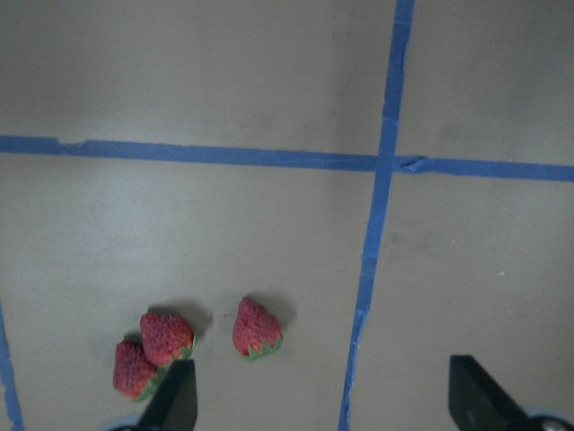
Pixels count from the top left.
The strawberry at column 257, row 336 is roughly 2.9 cm across.
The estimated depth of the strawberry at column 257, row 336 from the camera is 25.7 cm.
